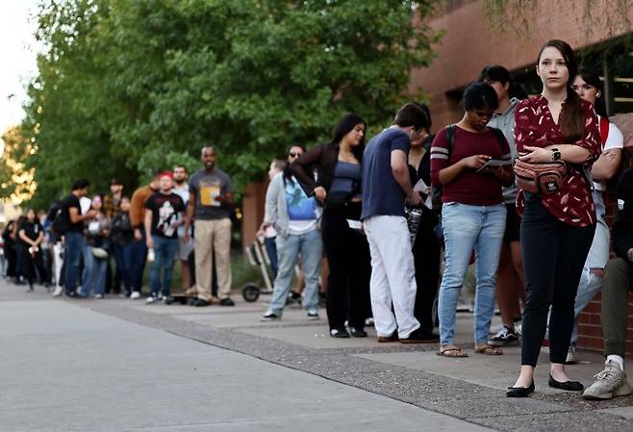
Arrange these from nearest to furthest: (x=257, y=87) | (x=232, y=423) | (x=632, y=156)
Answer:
1. (x=232, y=423)
2. (x=632, y=156)
3. (x=257, y=87)

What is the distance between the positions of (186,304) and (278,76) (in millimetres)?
11529

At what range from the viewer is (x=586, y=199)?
1063 centimetres

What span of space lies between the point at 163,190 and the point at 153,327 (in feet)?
31.0

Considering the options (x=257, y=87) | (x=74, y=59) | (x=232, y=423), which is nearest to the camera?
(x=232, y=423)

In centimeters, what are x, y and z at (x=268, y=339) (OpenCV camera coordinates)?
(-41, 106, 1712)

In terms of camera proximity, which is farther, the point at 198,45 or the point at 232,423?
the point at 198,45

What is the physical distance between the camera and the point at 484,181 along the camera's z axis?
14.0 m

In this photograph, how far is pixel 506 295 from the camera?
15743 mm

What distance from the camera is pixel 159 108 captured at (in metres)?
41.3

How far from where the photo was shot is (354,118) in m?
17.6

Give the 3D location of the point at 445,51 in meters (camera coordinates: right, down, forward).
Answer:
(2.71, -3.45, 41.48)

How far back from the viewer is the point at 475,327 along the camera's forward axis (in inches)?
567

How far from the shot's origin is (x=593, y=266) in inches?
487

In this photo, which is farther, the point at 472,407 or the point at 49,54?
the point at 49,54

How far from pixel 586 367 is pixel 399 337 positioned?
348cm

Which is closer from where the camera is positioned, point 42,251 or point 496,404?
point 496,404

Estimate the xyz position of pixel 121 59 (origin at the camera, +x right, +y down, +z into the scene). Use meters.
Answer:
(-4.31, -3.47, 43.81)

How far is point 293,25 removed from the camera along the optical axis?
37444 millimetres

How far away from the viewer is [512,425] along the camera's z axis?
29.9 feet

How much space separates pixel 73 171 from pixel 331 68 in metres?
16.9

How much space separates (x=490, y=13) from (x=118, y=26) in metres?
29.3

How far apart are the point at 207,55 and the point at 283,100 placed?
174 cm
